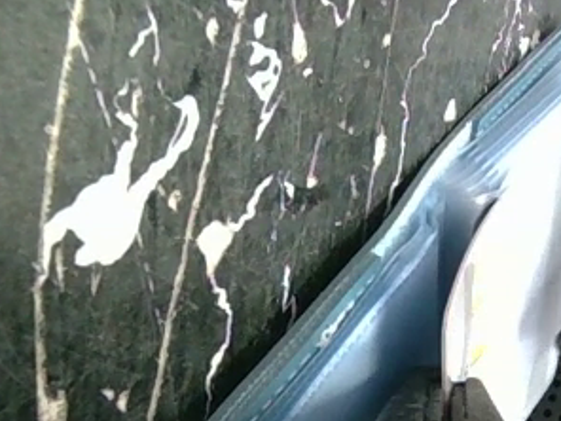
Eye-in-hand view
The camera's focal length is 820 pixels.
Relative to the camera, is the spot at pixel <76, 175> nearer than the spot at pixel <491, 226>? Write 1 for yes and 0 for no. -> 1
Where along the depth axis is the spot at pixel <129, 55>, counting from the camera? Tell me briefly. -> Approximately 3.2 in.
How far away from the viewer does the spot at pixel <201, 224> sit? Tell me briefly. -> 3.8 in from the camera.
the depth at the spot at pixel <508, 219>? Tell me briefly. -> It's roughly 6.6 in from the lens.
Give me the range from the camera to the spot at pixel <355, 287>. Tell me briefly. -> Approximately 5.1 in.
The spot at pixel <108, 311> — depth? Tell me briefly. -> 3.4 in from the camera.
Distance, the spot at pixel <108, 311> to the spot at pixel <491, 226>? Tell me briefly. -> Approximately 3.7 in.
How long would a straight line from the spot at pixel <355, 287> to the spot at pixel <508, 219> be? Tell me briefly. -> Just about 2.2 in.
